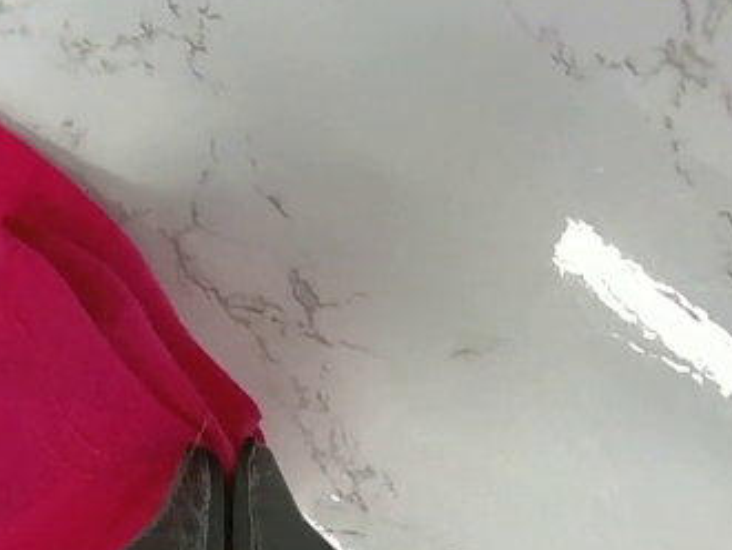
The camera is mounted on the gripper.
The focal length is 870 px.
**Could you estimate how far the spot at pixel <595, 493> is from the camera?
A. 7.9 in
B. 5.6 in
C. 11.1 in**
A. 7.9 in

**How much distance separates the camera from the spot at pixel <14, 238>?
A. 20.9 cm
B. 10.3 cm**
A. 20.9 cm

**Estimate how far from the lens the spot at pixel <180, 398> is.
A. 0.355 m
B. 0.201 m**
B. 0.201 m

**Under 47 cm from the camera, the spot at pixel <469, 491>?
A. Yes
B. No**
A. Yes

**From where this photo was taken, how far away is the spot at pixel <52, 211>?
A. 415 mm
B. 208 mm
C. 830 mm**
B. 208 mm

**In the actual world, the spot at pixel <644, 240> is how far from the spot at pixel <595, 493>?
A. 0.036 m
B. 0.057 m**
B. 0.057 m

